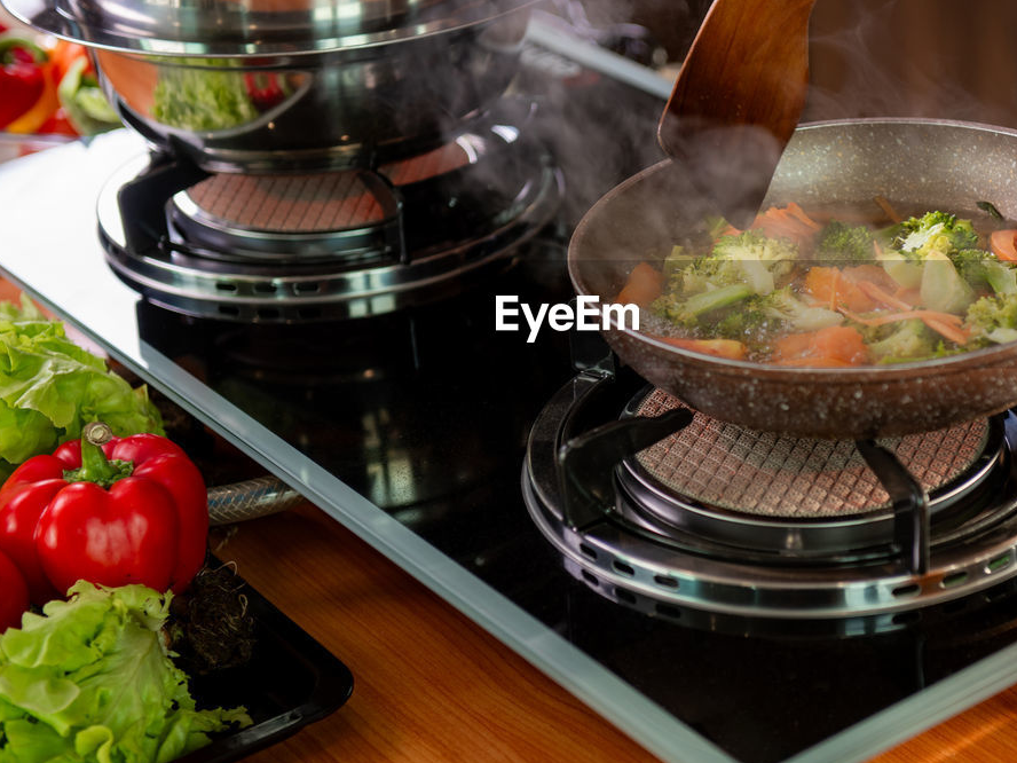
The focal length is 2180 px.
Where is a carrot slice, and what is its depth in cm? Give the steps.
Position in the image: (921, 313)
Opposite edges: (843, 312), (969, 332)
Size in pixels = √((969 - 843)² + (332 - 312)²) = 128 px
Real size ≈ 5.3 cm
Depth = focal length × real size / size in pixels = 2180 × 5.3 / 128 = 90.3 cm
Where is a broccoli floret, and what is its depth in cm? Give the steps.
Position in the image: (700, 301)
Opposite edges: (653, 311), (753, 290)
Size in pixels = √((753 - 653)² + (311 - 290)²) = 102 px
Real size ≈ 4.4 cm
Depth = focal length × real size / size in pixels = 2180 × 4.4 / 102 = 94.0 cm
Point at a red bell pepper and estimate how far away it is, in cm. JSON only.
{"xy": [103, 516], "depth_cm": 87.3}
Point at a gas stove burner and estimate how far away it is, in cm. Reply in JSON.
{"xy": [805, 510], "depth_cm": 86.9}
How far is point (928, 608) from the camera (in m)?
0.844
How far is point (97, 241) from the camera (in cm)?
118.5
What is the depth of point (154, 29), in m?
1.042
